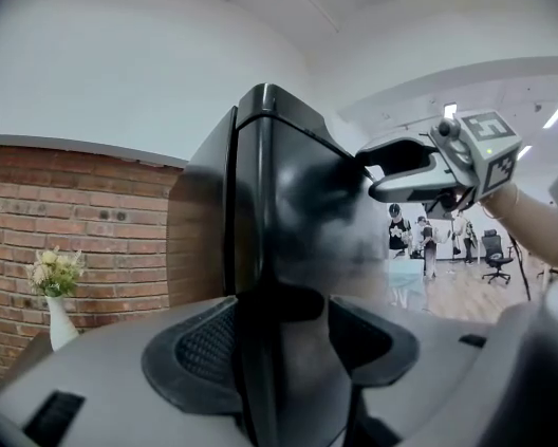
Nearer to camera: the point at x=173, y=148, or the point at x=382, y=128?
point at x=173, y=148
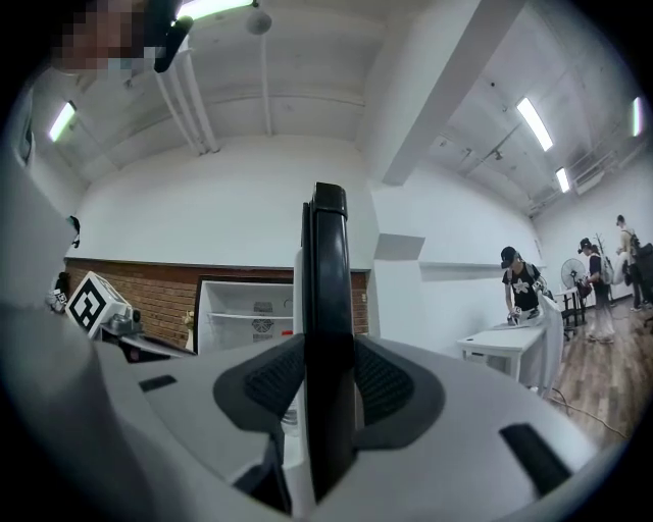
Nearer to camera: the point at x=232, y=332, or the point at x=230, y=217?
point at x=232, y=332
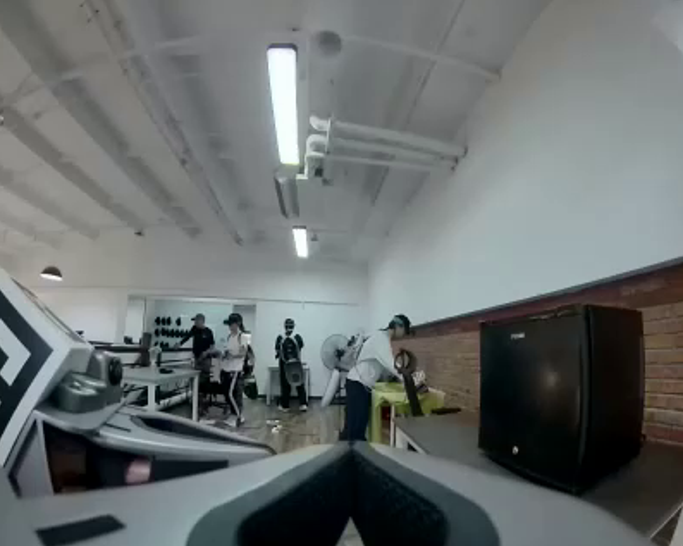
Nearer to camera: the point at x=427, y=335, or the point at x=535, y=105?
point at x=535, y=105
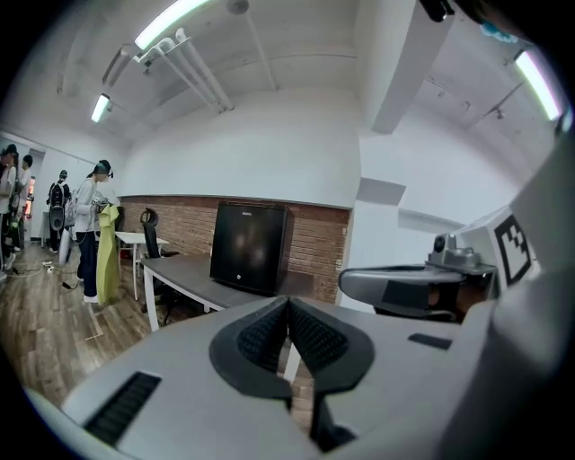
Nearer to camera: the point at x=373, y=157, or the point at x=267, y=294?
point at x=267, y=294
